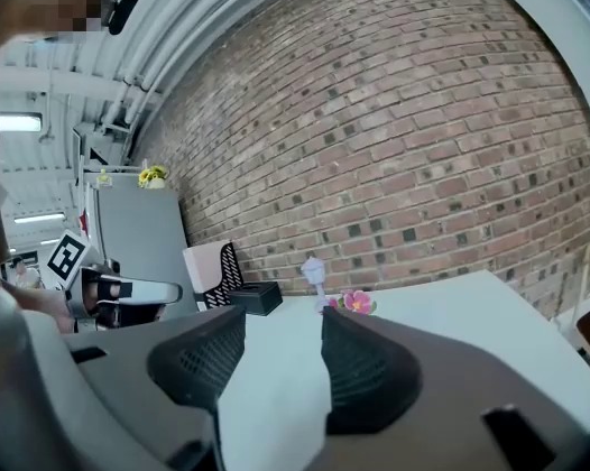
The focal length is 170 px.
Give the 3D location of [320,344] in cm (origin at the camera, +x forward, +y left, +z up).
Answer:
(39.4, -6.6, -27.9)

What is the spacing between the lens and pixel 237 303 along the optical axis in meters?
0.676

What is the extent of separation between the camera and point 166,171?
3.754 feet

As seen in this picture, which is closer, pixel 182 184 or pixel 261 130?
pixel 261 130

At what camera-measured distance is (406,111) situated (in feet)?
1.427

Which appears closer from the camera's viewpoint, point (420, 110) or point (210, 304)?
point (420, 110)

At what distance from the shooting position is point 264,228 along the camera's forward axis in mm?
772

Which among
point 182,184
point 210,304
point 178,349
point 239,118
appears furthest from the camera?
point 182,184

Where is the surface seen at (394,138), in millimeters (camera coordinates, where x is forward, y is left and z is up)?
(477, -340, 322)

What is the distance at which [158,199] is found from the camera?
858 mm

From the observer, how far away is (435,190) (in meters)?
0.452

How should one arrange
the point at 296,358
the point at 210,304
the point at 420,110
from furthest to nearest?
the point at 210,304, the point at 420,110, the point at 296,358

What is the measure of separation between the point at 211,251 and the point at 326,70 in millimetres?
955

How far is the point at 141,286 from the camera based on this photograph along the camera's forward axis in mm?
158

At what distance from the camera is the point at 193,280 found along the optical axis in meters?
0.682

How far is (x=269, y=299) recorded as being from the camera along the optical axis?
2.105 ft

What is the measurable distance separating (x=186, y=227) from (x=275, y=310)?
2.946ft

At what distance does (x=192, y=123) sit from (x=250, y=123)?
58.2 centimetres

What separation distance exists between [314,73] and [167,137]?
132.2cm

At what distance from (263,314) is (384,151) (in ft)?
2.396

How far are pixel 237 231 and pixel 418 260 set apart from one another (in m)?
0.810

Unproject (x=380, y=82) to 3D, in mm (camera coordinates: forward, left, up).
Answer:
(441, -321, 547)

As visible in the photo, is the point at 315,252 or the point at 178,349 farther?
the point at 315,252
